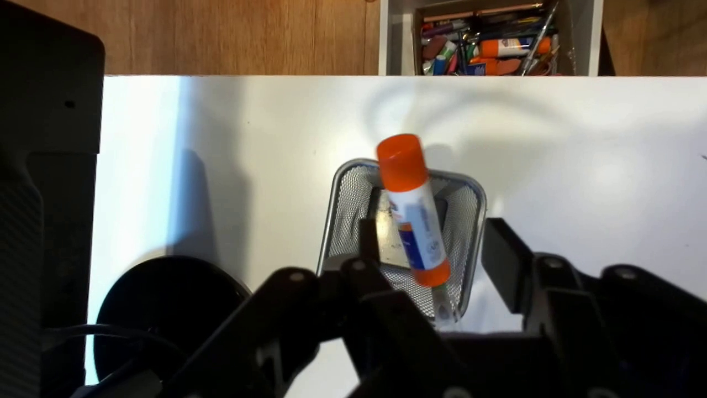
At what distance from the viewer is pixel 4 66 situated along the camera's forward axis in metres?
0.228

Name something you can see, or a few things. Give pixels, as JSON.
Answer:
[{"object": "glue stick", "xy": [415, 216]}]

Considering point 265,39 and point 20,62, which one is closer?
point 20,62

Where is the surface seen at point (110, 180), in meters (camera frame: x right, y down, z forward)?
(-0.261, -0.023, 0.432)

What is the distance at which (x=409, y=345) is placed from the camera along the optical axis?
0.085m

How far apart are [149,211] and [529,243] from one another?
1.231 feet

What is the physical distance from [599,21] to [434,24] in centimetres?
25.3

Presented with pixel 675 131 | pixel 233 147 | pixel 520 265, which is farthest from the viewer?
pixel 233 147

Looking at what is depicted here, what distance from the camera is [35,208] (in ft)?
0.788

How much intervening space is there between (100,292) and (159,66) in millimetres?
1032

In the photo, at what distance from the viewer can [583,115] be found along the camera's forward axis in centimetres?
34.0

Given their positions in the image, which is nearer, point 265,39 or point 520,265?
point 520,265

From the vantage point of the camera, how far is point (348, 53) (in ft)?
3.741

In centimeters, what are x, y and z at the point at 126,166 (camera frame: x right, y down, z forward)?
(-24.2, -3.8, 42.7)

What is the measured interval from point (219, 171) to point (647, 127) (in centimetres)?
38.4

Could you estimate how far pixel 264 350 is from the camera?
93mm

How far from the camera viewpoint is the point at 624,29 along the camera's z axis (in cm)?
96.7

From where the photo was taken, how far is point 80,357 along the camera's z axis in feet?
1.049
